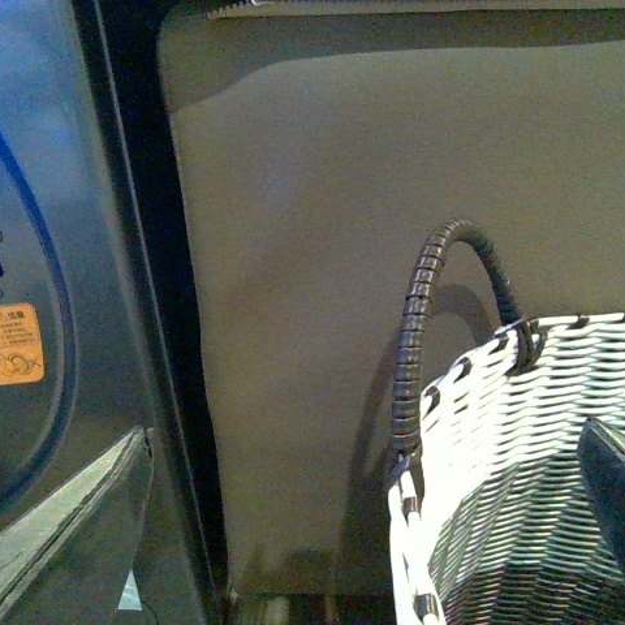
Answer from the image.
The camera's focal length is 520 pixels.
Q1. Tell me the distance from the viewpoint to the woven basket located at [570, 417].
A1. Approx. 346 mm

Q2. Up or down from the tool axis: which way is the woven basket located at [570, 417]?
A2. Down

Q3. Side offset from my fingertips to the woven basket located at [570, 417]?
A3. 166 mm to the right

